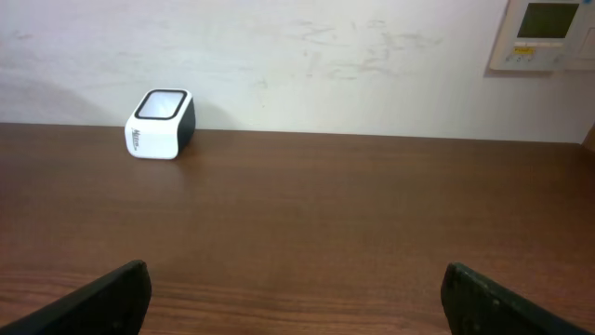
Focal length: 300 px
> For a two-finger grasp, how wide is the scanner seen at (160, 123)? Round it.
12 cm
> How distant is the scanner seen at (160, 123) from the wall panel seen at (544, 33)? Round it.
69 cm
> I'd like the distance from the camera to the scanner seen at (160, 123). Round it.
49 cm
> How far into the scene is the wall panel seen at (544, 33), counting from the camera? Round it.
53 cm
